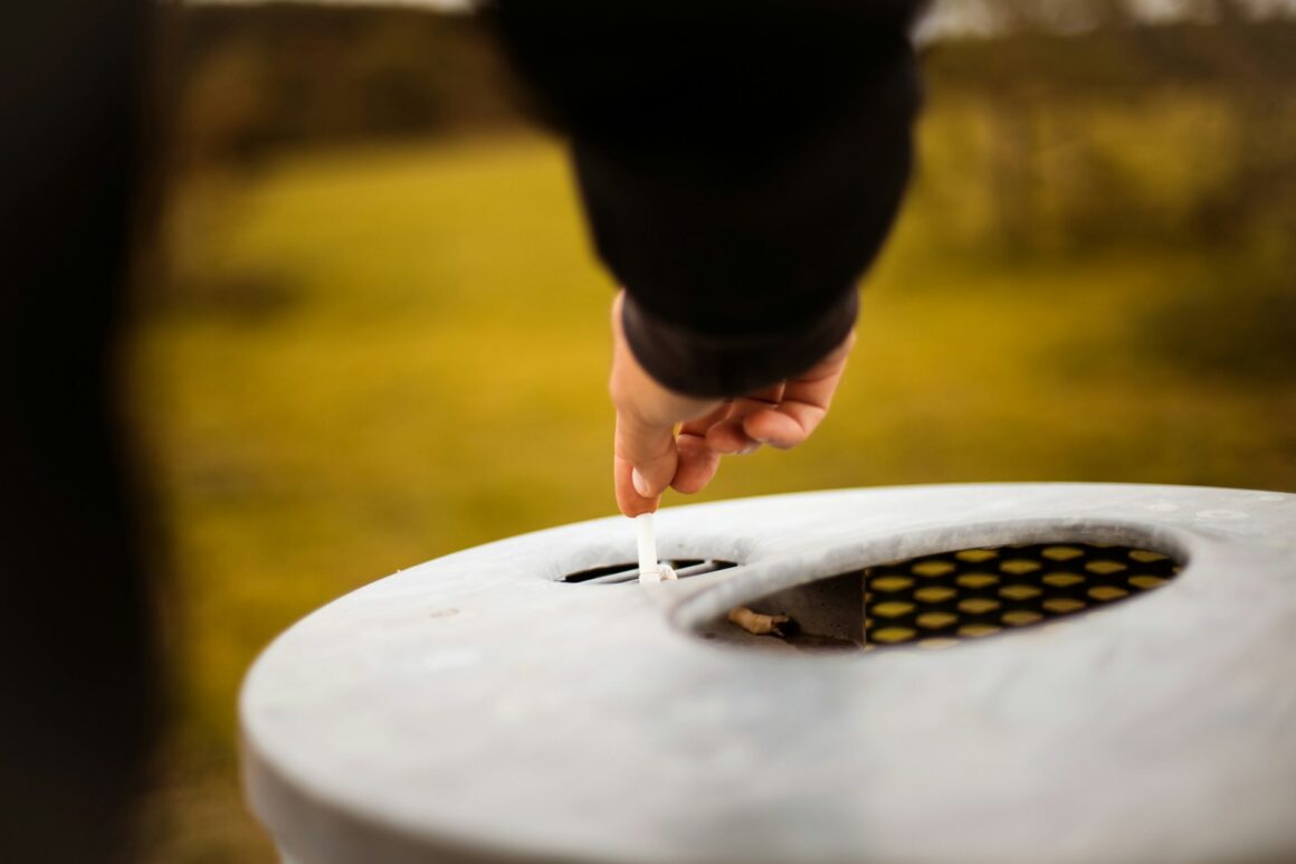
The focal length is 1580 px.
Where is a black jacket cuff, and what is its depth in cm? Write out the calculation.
Location: (732, 353)
Opposite edges: (637, 355), (849, 332)
Apparent size = sqrt((849 - 637)^2 + (355 - 332)^2) = 213 px
Physical size ≈ 8.5 cm
Distance = focal length * physical size / apparent size = 1580 * 8.5 / 213 = 63.1 cm
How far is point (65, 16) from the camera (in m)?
0.930
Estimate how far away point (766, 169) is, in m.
0.567
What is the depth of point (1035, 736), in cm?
51.4
